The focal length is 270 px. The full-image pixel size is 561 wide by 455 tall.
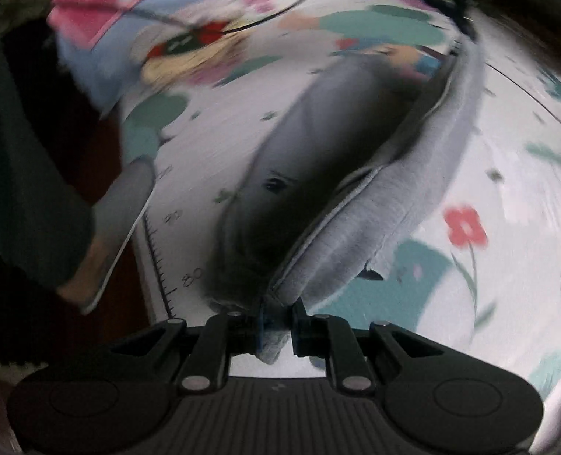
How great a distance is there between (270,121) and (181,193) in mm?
177

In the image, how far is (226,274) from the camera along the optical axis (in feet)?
0.978

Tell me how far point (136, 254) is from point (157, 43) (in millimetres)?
486

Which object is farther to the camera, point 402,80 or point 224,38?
point 224,38

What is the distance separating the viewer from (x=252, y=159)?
14.81 inches

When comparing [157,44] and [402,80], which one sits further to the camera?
[157,44]

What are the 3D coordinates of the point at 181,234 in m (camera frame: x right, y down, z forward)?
(-0.129, 0.009, 0.343)

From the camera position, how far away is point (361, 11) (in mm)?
610

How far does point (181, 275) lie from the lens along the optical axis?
314 millimetres

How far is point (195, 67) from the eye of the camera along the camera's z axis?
1.807 feet

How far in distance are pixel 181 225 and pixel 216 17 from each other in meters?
0.495

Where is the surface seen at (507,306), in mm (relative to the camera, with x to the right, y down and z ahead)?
(267, 88, 229)

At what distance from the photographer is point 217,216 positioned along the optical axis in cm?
34.2

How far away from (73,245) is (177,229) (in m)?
0.156

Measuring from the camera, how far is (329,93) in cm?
40.4

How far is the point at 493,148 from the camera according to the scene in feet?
1.044

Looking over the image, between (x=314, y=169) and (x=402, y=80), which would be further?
(x=402, y=80)
